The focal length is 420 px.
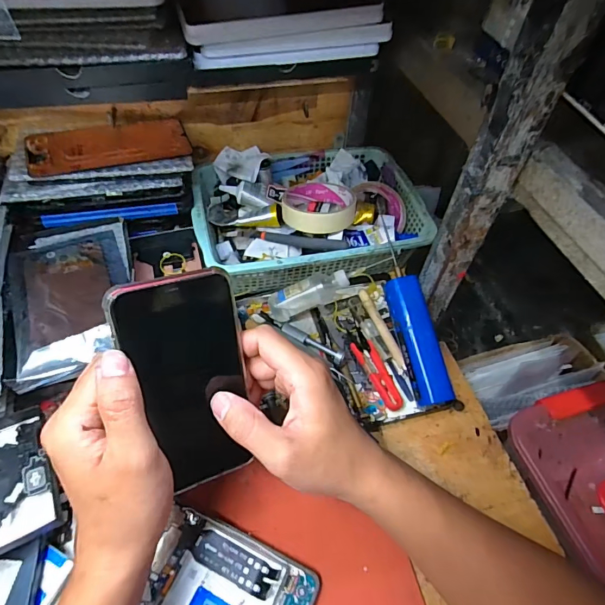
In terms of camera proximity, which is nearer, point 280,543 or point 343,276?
point 280,543

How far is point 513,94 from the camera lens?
0.27 meters

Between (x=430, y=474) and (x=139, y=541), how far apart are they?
10.27 inches

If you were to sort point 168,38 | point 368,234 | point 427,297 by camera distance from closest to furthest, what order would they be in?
point 168,38 → point 427,297 → point 368,234

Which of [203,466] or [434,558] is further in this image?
[203,466]

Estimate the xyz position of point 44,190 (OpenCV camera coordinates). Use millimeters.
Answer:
(-259, -112, 416)

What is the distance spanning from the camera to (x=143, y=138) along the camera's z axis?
0.45 meters

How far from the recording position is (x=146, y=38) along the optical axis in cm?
33.6

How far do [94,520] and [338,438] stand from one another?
0.488ft

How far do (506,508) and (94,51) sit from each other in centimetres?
51.9

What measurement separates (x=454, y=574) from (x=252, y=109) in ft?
1.62

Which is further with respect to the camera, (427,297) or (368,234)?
(368,234)

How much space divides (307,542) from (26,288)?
1.114ft

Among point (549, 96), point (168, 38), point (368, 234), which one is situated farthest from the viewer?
point (368, 234)

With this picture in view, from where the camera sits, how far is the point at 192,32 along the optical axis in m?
0.34

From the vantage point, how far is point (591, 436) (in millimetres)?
447

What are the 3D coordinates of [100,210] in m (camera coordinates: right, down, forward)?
(-0.219, -0.100, 0.451)

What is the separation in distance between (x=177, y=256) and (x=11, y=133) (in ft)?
0.71

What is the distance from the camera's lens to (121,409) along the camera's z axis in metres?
0.23

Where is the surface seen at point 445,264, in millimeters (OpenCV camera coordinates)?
(134, -35, 388)

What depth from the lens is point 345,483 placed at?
0.27 m

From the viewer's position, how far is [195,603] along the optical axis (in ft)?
1.01

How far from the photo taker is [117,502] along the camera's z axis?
0.23m
